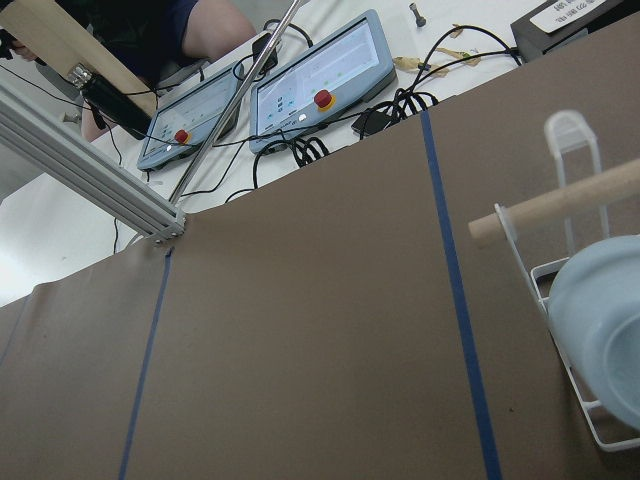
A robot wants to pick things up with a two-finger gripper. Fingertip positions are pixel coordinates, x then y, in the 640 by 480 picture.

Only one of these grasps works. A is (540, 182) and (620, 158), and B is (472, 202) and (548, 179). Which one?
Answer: A

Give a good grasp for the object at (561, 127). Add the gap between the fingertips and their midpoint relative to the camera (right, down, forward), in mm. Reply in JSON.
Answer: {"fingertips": [[538, 183], [619, 155]], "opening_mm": 41, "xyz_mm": [140, -38, 252]}

